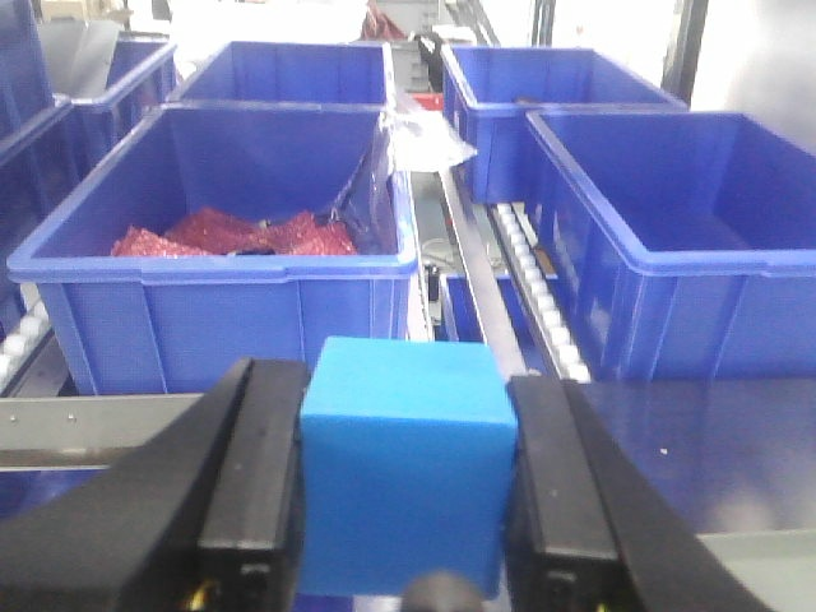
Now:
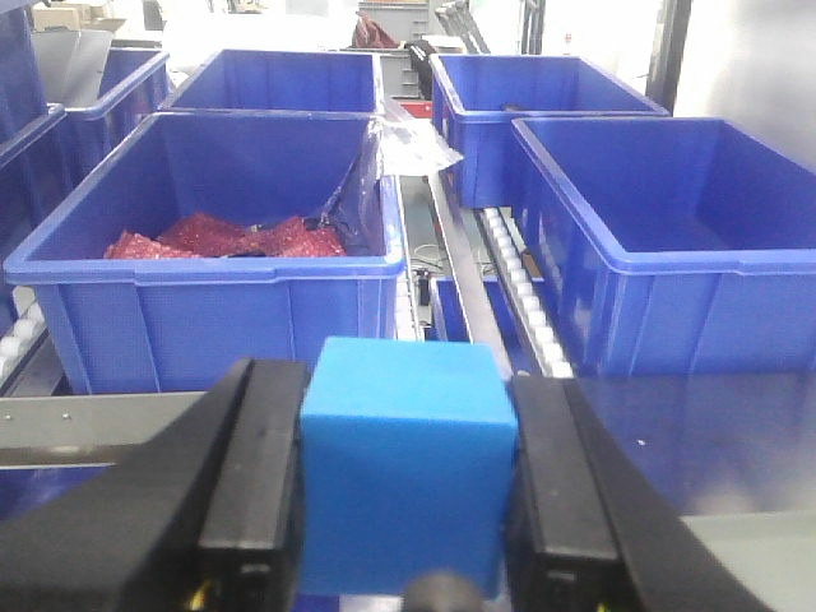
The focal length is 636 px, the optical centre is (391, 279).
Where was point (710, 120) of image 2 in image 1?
[730, 114]
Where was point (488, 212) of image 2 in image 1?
[501, 208]
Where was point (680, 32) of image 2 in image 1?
[698, 24]
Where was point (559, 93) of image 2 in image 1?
[573, 86]
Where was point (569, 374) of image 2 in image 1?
[585, 377]
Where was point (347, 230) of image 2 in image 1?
[357, 226]
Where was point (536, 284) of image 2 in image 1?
[550, 283]
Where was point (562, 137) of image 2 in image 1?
[578, 131]
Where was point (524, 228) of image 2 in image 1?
[538, 225]
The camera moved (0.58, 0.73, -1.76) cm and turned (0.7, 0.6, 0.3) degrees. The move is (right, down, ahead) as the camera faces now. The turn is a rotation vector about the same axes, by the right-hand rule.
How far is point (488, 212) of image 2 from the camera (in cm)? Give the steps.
In image 1: (501, 208)
Lens distortion: small
With the camera's turn undone = (501, 208) rotated by (-0.7, -0.6, -0.3) degrees = (494, 215)
Parallax in x = 494 - 488 = 6 px, too small to triangulate
Depth by eye ~ 107.4 cm
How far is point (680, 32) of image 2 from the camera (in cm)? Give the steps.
In image 1: (698, 24)
Lens distortion: small
With the camera's turn undone = (698, 24) rotated by (-0.7, -0.6, -0.3) degrees = (687, 33)
Parallax in x = 687 - 680 = 7 px, too small to triangulate
Depth by eye ~ 122.6 cm
